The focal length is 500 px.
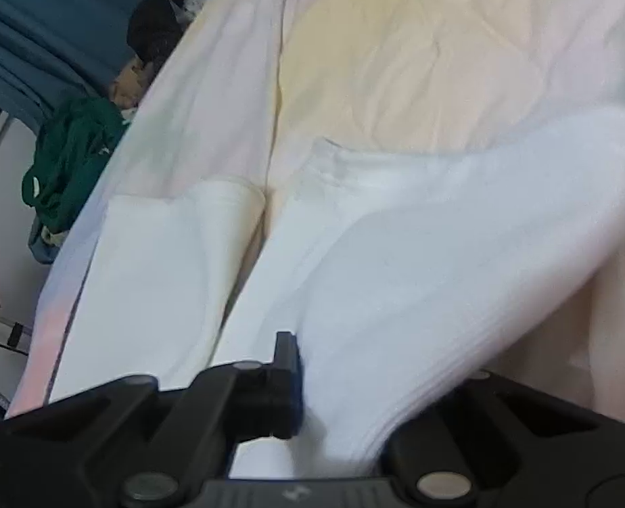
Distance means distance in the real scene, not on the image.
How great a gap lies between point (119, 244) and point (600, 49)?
46.3 centimetres

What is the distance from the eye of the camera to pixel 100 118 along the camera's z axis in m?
1.374

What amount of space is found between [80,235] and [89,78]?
1.228m

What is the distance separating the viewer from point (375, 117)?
32.6 cm

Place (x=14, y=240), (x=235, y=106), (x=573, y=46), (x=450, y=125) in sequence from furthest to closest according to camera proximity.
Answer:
(x=14, y=240) > (x=235, y=106) > (x=450, y=125) > (x=573, y=46)

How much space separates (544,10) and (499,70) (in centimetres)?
4.9

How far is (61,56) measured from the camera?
4.913 ft

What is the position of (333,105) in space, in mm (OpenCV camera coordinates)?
(16, -112, 369)

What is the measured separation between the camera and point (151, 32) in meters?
1.263

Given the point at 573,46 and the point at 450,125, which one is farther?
the point at 450,125

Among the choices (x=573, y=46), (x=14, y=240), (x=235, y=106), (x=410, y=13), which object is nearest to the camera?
(x=573, y=46)

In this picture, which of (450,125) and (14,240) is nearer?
(450,125)

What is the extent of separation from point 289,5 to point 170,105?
0.665 ft

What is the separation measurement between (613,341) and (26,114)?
177.8cm

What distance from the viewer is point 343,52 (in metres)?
0.389

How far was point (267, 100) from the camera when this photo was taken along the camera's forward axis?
1.462 feet

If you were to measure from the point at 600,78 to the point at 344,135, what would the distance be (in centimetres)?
18.3

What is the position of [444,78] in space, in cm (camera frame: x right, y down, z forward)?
(8.2, -10.8, 29.0)

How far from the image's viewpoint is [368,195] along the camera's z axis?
285 mm

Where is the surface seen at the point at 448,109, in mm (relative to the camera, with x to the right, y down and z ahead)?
(80, -84, 279)

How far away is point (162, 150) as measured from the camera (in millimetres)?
563

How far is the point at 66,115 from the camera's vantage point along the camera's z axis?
55.21 inches

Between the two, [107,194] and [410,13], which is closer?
[410,13]
